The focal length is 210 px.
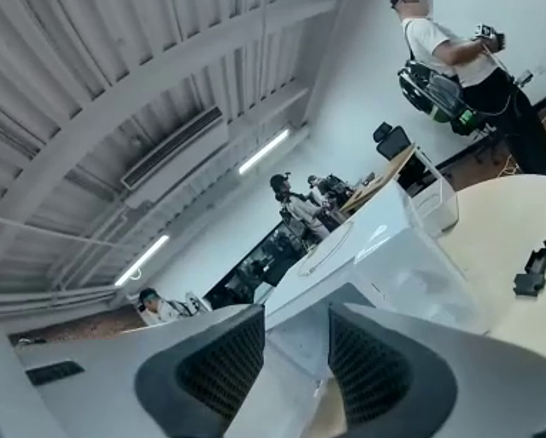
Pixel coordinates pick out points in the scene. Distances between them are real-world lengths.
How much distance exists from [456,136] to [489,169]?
86.4 cm

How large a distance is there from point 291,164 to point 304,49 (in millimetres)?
2228

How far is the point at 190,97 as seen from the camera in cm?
230.2

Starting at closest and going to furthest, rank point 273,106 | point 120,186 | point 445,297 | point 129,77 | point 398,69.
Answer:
1. point 445,297
2. point 129,77
3. point 398,69
4. point 120,186
5. point 273,106

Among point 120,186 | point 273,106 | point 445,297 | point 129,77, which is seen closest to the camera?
point 445,297

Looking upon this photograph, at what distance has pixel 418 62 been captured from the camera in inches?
34.94

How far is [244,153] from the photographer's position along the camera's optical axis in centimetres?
423.0

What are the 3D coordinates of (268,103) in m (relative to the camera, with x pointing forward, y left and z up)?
(3.485, 0.103, 2.030)

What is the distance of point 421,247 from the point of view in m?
0.242

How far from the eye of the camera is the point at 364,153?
381.1cm

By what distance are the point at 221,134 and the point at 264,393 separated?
3001 millimetres

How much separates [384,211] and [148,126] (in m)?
2.666

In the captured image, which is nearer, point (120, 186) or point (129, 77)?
point (129, 77)

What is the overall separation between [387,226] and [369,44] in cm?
312.0

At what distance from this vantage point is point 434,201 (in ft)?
1.933

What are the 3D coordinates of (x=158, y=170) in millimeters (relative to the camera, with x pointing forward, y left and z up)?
(2478, 1412, 573)

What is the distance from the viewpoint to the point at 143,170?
2.299m

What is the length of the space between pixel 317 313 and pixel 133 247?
4094 millimetres

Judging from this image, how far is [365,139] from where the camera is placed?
11.599 feet

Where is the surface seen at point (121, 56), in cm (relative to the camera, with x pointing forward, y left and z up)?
(131.3, 129.0, 129.7)

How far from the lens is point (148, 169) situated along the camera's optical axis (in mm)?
2324

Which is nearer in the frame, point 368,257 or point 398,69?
point 368,257

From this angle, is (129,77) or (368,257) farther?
(129,77)
